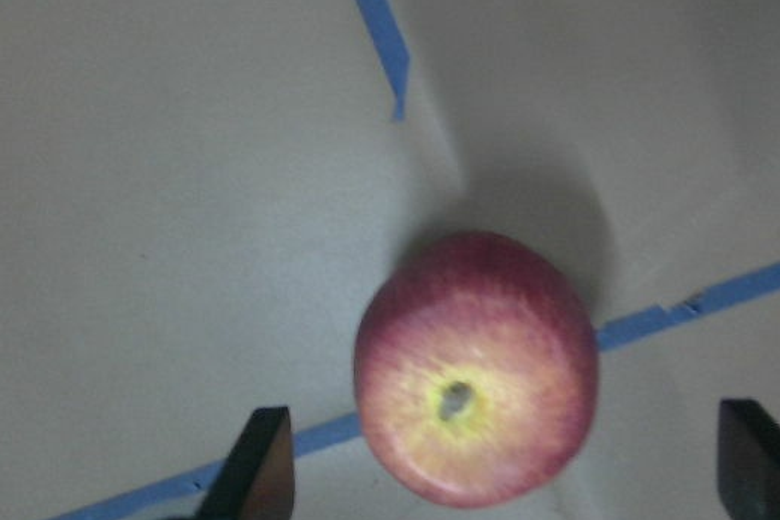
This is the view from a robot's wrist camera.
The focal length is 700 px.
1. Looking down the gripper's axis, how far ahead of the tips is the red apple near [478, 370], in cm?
Approx. 2.9 cm.
